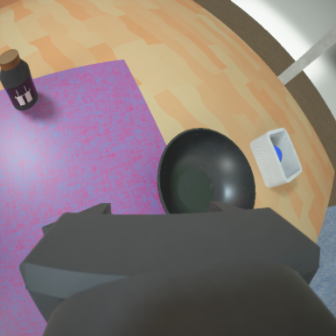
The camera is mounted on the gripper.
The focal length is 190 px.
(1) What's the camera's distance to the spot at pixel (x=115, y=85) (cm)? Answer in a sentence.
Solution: Along the camera's viewing axis, the spot at pixel (x=115, y=85) is 30.2 cm out.
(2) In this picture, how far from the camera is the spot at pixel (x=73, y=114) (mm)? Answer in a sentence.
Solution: The estimated depth of the spot at pixel (x=73, y=114) from the camera is 261 mm.
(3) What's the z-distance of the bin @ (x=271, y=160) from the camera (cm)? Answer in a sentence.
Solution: In this image, the depth of the bin @ (x=271, y=160) is roughly 33.5 cm.
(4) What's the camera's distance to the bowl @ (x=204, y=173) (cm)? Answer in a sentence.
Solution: Relative to the camera, the bowl @ (x=204, y=173) sits at a depth of 30.8 cm.
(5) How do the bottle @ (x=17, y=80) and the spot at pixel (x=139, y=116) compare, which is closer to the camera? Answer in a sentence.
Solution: Comparing the bottle @ (x=17, y=80) and the spot at pixel (x=139, y=116), the smaller distance from the camera belongs to the bottle @ (x=17, y=80).
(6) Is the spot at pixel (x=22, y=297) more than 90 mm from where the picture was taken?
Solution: yes
